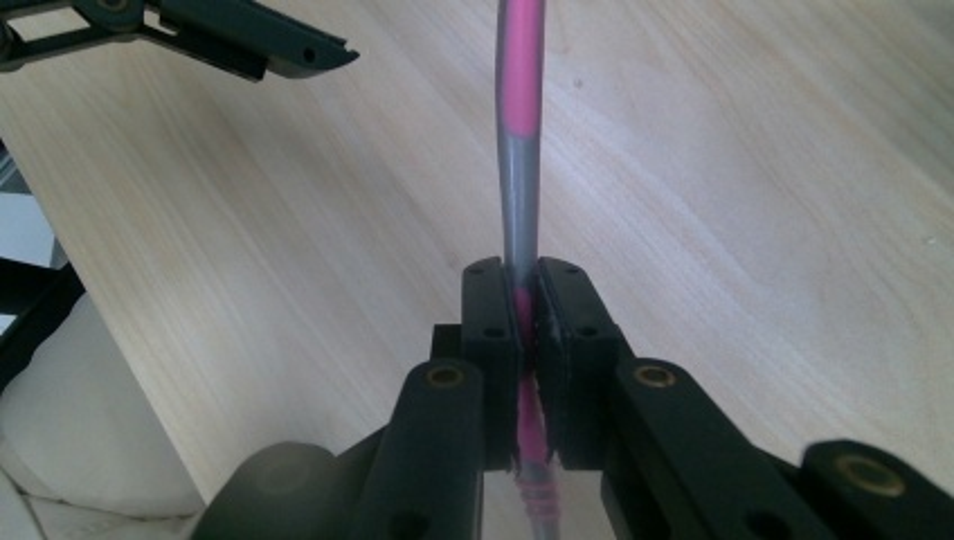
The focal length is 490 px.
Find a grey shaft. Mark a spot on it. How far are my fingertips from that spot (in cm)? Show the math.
Where the fingertips would meet: at (515, 298), depth ≈ 11.2 cm
Grey shaft: at (518, 149), depth ≈ 8.3 cm
Forward = object depth - fingertip depth = 8.3 - 11.2 = -2.9 cm
Right of the fingertips ≈ -0.2 cm
Down from the fingertips ≈ -2.7 cm
Distance = sqrt(forward^2 + right^2 + down^2) = sqrt((-2.9)^2 + (-0.2)^2 + (-2.7)^2) = 4.0 cm
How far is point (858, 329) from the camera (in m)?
0.163
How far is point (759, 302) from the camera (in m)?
0.170
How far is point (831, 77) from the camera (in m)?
0.171
